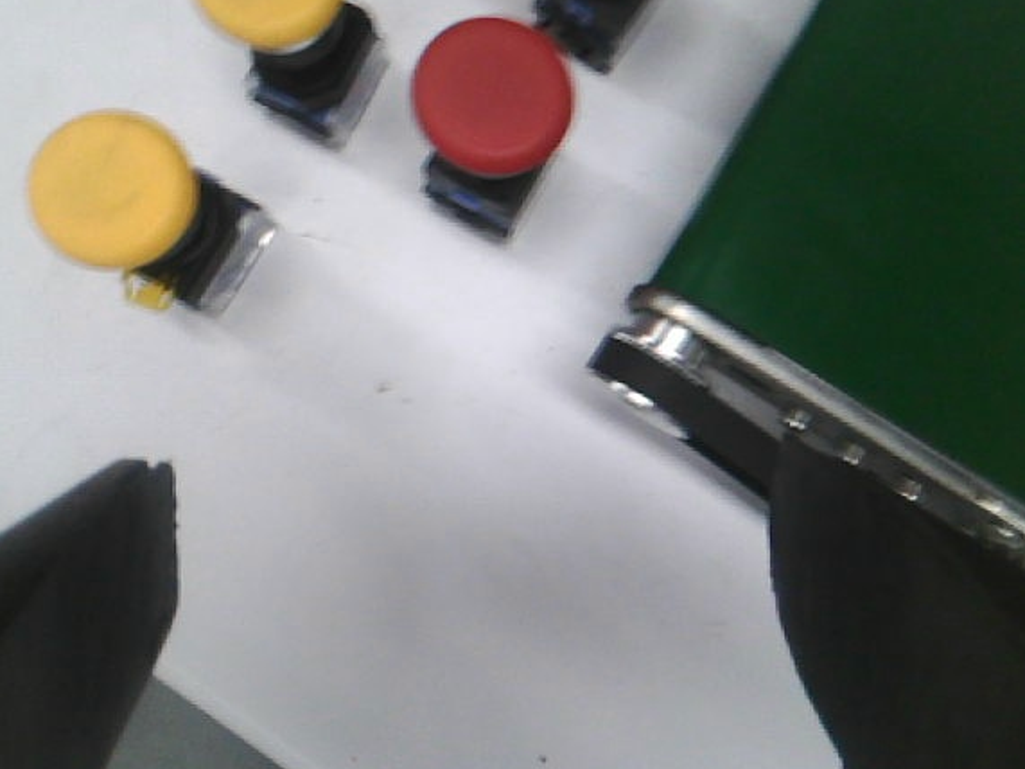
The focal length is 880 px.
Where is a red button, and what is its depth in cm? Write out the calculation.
Location: (492, 90)
Edges: (413, 97), (571, 97)
Size in the image = 571 - 413 = 158 px
Real size: about 3.6 cm
Distance from the camera = focal length * real size / size in the image = 880 * 3.6 / 158 = 20.1 cm
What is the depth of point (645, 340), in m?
0.197
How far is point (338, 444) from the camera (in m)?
0.263
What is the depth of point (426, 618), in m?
0.256
